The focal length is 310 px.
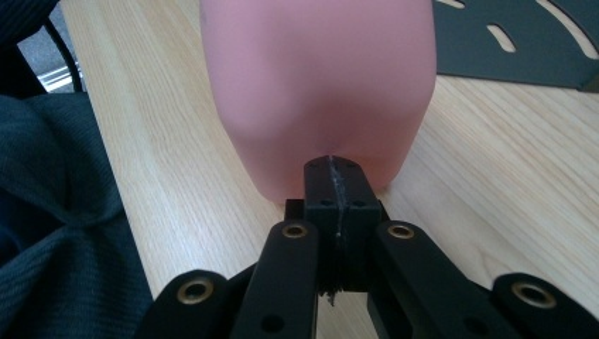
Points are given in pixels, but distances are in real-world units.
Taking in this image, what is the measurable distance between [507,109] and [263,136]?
0.444 feet

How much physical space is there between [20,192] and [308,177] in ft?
0.491

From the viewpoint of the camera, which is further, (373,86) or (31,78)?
(31,78)

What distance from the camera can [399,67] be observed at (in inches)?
3.13

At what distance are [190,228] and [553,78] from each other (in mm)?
202

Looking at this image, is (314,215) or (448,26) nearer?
(314,215)

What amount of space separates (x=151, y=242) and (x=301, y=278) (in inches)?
4.32

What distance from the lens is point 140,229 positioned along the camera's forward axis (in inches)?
5.74

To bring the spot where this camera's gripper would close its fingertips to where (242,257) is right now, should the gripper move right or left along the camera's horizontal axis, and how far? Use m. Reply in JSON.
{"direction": "left", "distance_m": 0.034}

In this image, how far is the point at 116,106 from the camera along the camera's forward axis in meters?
0.185

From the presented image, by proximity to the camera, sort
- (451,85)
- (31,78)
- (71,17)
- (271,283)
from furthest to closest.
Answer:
(31,78)
(71,17)
(451,85)
(271,283)

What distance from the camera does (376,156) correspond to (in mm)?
100

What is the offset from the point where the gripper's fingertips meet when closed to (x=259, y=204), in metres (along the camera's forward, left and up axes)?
(0.034, 0.028, -0.010)

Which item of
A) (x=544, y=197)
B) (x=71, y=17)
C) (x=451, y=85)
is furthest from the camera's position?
(x=71, y=17)

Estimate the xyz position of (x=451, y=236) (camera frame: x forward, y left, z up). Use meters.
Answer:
(0.130, -0.065, -0.029)

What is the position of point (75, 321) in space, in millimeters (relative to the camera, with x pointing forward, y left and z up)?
(150, 110, -75)

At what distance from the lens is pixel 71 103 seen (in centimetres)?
25.1

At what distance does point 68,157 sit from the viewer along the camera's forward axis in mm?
214

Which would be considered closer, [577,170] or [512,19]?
[577,170]

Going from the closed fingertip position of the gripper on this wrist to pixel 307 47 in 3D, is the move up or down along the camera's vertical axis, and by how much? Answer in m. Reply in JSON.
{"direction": "up", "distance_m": 0.040}

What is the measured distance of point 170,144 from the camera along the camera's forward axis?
0.167 metres

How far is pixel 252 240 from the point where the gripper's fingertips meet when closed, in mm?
47

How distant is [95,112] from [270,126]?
5.44 inches

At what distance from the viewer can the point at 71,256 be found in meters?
0.159

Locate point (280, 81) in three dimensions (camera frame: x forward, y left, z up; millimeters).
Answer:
(98, 6, 28)

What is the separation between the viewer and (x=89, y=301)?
0.506 feet
